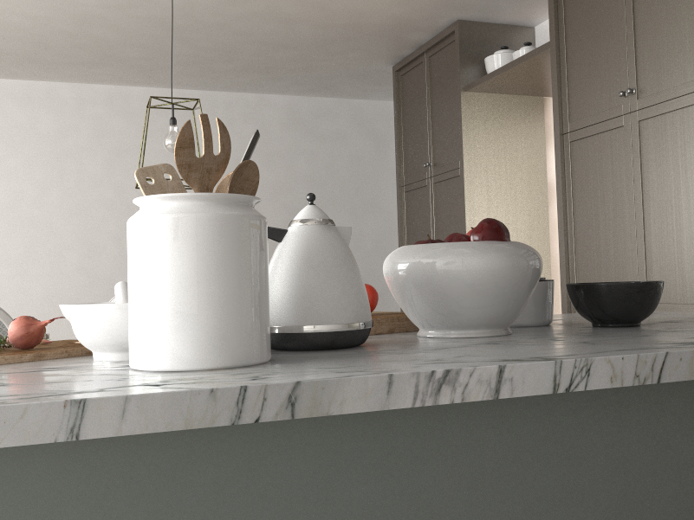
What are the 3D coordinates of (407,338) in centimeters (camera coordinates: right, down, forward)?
(10, 13, 127)

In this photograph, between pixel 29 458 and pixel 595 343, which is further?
pixel 595 343

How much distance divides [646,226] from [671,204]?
17cm

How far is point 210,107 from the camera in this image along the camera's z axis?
20.2 feet

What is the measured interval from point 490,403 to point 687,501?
1.11 ft

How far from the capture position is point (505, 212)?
15.1 ft

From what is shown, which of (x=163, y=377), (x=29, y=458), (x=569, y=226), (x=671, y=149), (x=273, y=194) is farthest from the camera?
(x=273, y=194)

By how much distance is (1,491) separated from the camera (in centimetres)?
77

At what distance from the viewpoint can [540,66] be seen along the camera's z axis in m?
4.03

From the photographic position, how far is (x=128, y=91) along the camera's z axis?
5946 mm

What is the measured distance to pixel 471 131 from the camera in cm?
456

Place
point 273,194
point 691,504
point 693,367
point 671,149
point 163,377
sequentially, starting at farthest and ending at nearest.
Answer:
point 273,194
point 671,149
point 691,504
point 693,367
point 163,377

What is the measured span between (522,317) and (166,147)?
7.51 ft

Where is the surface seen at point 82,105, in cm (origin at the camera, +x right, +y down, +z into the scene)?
(-198, -117, 584)

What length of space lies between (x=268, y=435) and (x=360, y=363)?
14 centimetres

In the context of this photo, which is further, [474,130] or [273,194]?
[273,194]

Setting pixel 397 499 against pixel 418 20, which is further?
pixel 418 20

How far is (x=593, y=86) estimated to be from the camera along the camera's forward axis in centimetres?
339

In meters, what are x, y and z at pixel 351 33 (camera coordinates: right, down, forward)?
(0.03, -1.42, 4.79)

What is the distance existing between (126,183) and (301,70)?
1.60m

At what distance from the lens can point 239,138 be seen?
6.21 meters

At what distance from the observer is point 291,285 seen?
3.62 ft

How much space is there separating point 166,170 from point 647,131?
2.53 m
